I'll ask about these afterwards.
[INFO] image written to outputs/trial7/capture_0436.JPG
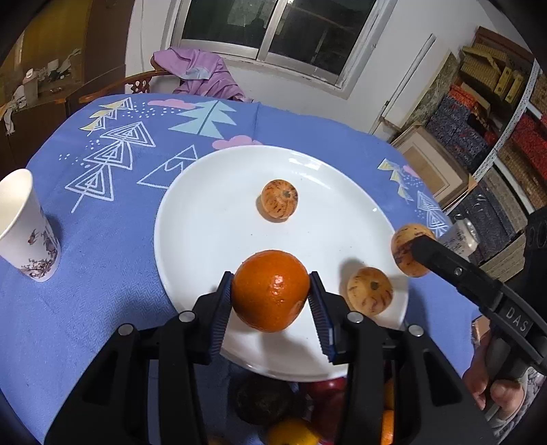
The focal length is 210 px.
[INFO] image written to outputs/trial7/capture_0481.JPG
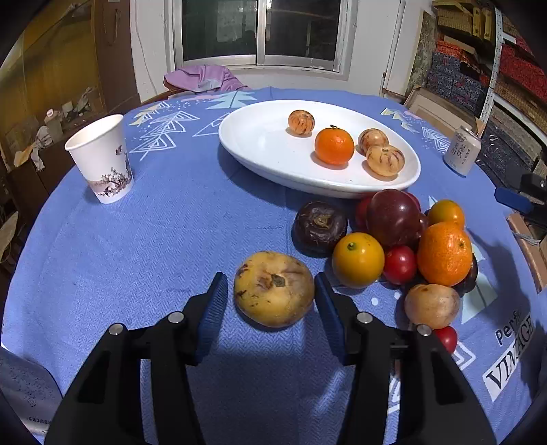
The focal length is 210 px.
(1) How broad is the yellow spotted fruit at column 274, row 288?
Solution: 4.4 cm
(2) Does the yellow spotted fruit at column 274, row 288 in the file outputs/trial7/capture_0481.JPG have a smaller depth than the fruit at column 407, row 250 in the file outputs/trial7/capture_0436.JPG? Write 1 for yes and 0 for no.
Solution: 1
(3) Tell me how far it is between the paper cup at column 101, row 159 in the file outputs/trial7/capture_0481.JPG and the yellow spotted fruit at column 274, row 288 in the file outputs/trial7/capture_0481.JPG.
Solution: 19.8 cm
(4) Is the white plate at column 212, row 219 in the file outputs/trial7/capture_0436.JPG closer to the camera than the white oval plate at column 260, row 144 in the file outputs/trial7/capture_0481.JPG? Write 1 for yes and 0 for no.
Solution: 1
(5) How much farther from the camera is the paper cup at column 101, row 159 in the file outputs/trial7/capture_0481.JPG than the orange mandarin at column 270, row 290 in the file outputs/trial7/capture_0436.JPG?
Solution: 5.4 cm
